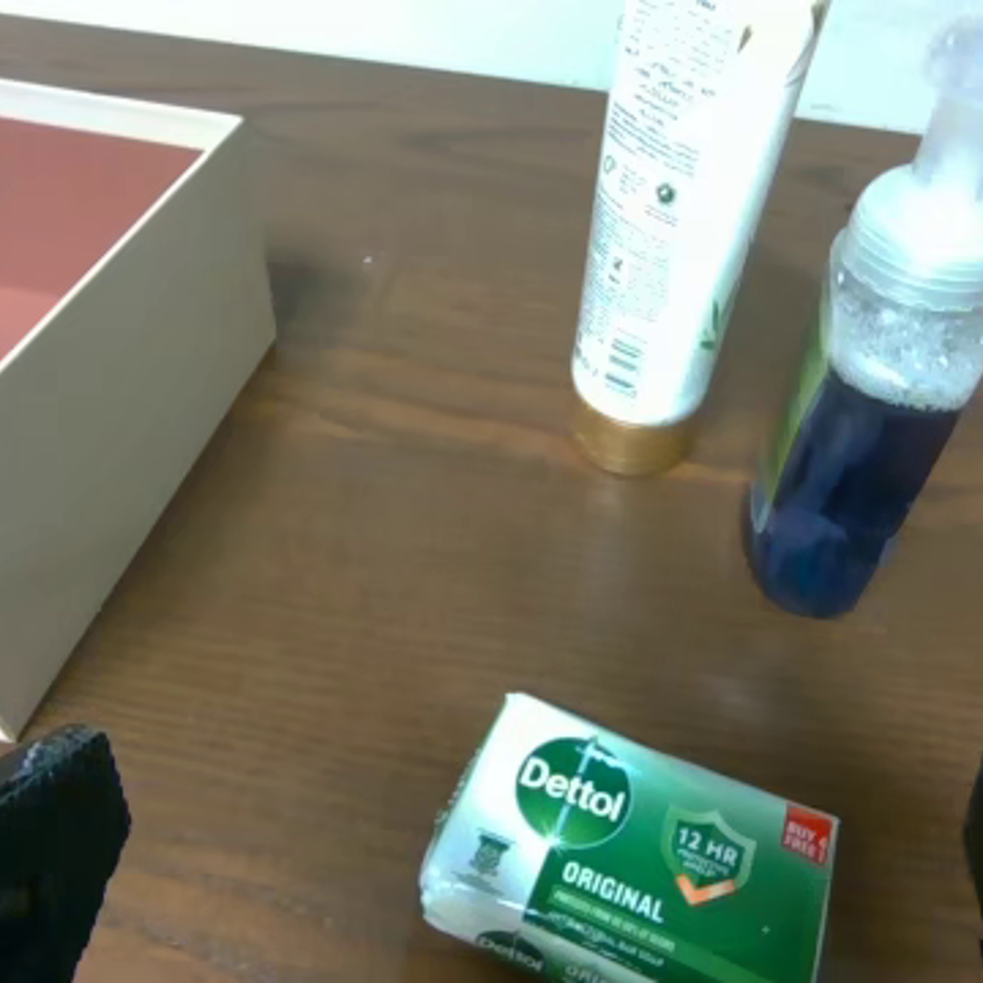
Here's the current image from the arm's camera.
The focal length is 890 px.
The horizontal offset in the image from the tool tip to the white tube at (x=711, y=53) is 4.5 centimeters to the right.
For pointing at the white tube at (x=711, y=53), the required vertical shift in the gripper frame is up.
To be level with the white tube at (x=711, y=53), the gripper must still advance 17.6 centimeters.
